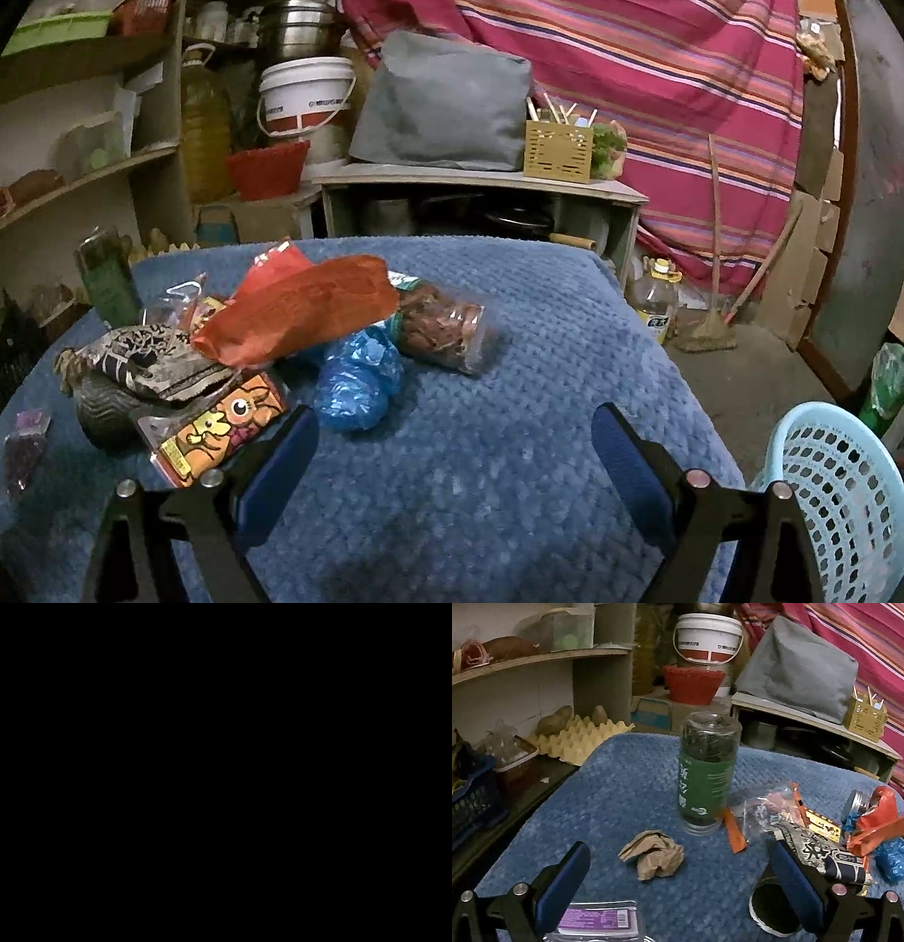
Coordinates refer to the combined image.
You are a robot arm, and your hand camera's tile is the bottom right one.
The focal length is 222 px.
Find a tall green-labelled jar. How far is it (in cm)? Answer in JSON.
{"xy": [707, 771], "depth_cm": 20.4}
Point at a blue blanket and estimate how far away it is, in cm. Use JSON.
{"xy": [697, 911], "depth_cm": 17.1}
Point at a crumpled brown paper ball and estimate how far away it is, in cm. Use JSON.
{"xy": [651, 853], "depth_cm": 18.9}
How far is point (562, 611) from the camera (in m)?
0.351
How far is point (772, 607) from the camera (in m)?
0.777
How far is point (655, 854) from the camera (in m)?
0.188
